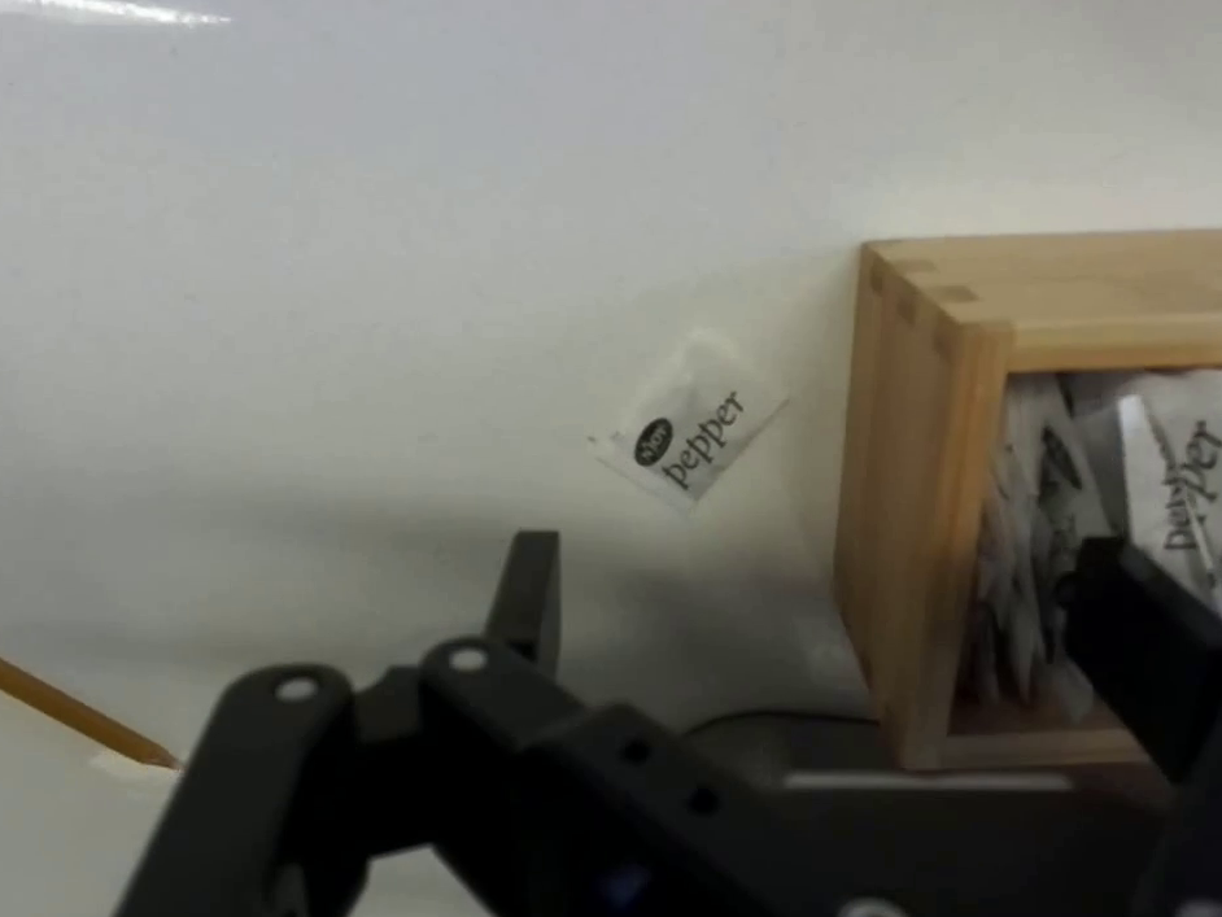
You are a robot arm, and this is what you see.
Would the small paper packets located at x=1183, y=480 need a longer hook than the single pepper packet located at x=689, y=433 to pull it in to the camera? No.
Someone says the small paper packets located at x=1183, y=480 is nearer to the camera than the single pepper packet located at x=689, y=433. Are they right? Yes.
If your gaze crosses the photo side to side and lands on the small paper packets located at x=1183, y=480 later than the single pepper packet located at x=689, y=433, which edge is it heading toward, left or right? Right.
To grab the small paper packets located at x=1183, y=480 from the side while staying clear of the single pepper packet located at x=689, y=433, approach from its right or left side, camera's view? Right.
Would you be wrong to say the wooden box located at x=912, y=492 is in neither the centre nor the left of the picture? No.
